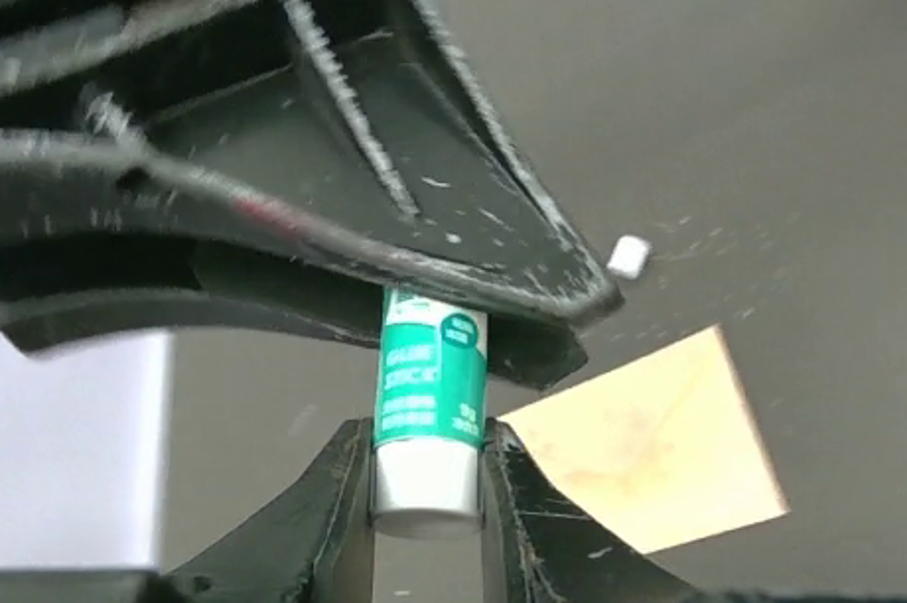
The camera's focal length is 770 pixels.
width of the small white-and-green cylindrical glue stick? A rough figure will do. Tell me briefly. About 2 centimeters.
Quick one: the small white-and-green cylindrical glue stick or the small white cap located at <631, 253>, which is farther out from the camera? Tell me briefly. Looks like the small white cap.
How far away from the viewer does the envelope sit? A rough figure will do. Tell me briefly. About 45 centimeters.
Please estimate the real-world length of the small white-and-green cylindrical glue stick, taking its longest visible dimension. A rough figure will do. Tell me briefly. Approximately 4 centimeters.
